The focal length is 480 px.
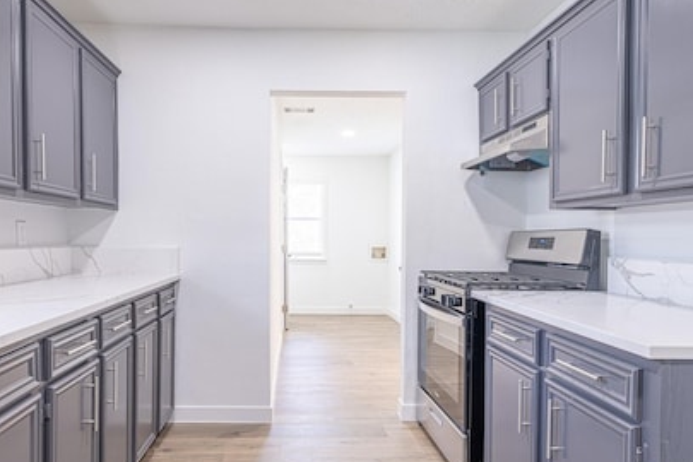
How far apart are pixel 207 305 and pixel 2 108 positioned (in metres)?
1.65

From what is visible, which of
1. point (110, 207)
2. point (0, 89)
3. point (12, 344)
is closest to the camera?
point (12, 344)

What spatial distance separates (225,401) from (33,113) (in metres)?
2.00

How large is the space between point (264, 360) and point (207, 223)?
38.0 inches

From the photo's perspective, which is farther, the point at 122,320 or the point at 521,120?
the point at 521,120

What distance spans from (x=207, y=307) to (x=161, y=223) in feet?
2.04

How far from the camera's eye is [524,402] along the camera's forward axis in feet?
6.28

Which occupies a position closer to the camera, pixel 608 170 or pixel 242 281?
pixel 608 170

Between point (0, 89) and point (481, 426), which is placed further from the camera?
point (481, 426)

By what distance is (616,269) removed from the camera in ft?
7.78

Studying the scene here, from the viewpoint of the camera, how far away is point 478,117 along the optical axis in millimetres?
3285

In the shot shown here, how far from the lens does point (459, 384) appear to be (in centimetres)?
243

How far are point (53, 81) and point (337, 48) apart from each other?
1.72 meters

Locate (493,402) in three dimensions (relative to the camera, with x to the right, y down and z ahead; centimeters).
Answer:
(65, 77, 220)

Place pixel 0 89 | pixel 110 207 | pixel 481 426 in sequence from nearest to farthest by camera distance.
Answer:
pixel 0 89, pixel 481 426, pixel 110 207

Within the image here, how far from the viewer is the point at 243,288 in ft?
10.2

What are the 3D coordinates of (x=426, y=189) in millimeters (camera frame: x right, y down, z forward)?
(517, -269, 3248)

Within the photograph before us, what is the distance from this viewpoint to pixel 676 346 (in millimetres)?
1238

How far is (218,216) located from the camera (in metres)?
3.12

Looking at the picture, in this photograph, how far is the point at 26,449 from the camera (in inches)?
52.3

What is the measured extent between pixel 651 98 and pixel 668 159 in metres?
0.24

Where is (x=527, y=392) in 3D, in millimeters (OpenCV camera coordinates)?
(690, 626, 1895)

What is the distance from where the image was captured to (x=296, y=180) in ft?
25.1
